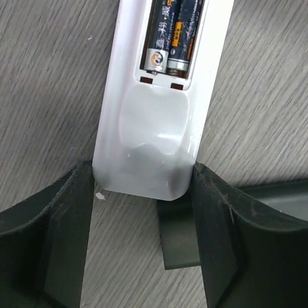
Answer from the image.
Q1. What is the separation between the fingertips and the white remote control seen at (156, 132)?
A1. 2.8 centimeters

